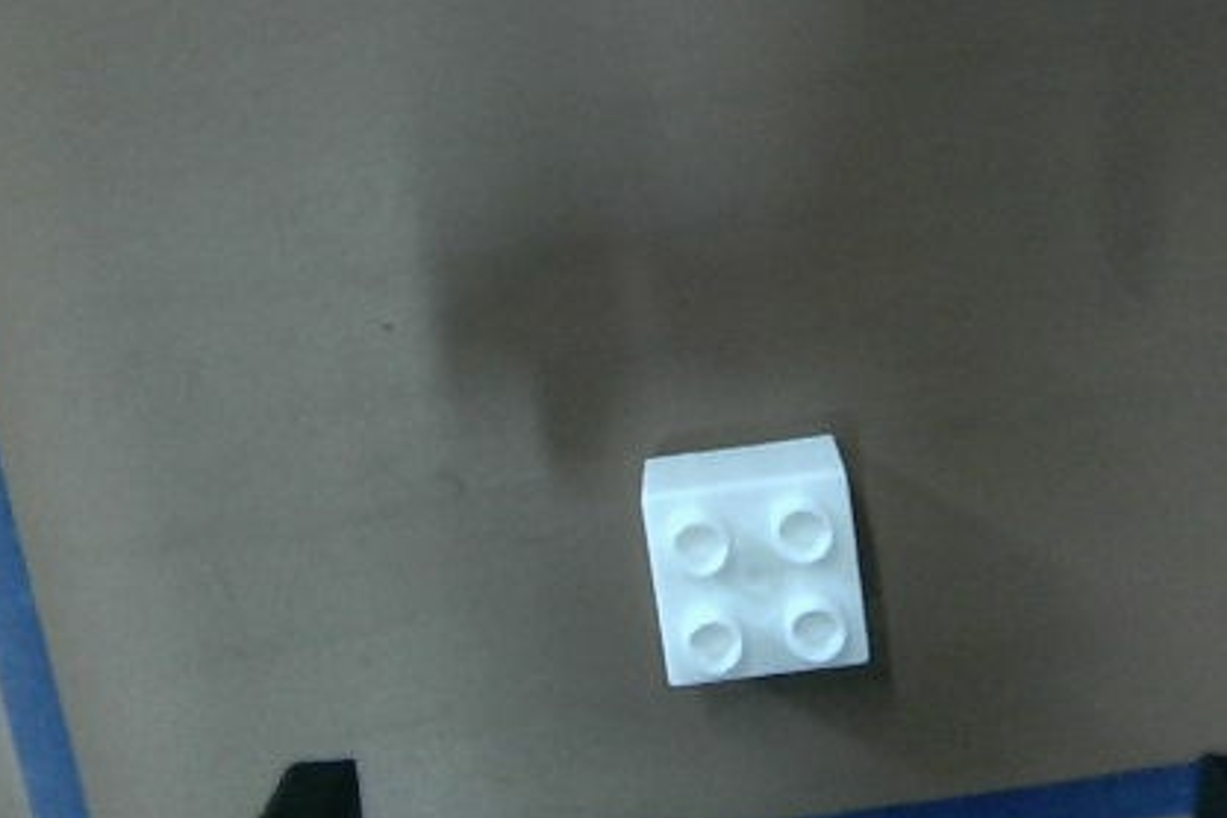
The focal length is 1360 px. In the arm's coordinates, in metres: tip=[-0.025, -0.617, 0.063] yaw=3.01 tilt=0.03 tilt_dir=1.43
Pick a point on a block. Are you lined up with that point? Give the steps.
Block: at (751, 545)
Going straight down, the gripper lands at: (762, 614)
Gap right in the picture ~ -0.001 m
Gap up in the picture ~ 0.011 m
Picture right, in the arm's axes = (cos(yaw), sin(yaw)) = (cos(3.01), sin(3.01)) = (-0.991, 0.131)
Picture up, in the arm's axes = (-sin(yaw), cos(yaw)) = (-0.131, -0.991)
Move = gap right * picture right + gap up * picture up = -0.001 * (-0.991, 0.131) + 0.011 * (-0.131, -0.991) = (0.000, -0.011) m
New position = tip + move = (-0.025, -0.617) + (0.000, -0.011) = (-0.025, -0.628) m
Distance to move = sqrt(0.000**2 + (-0.011)**2) = 0.011 m
Lined up (within 0.02 m)? 0.011 < 0.02, so yes
